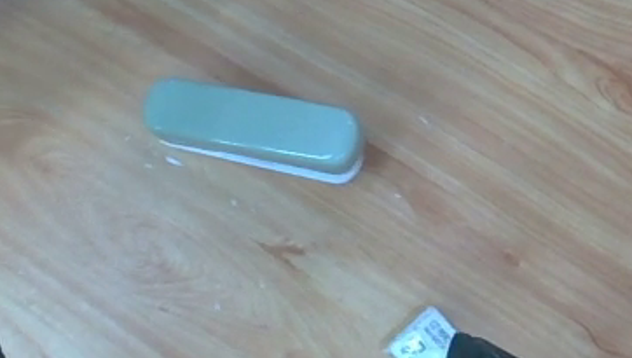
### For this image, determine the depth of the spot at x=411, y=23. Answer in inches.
15.7

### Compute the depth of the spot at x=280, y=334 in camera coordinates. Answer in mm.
376

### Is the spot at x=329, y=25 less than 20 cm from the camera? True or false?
False

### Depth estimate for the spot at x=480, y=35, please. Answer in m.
0.398

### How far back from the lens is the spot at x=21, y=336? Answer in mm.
375

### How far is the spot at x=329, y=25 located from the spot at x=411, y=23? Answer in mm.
41

